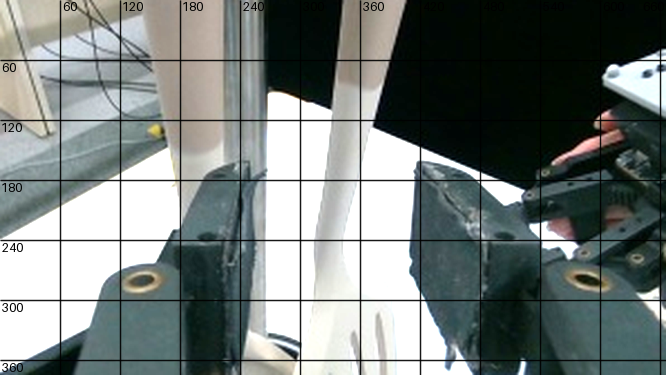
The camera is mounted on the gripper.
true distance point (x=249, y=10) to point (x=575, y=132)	1197 mm
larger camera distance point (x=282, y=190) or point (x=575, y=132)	point (x=575, y=132)
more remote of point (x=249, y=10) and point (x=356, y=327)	point (x=356, y=327)
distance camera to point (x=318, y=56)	1468 mm
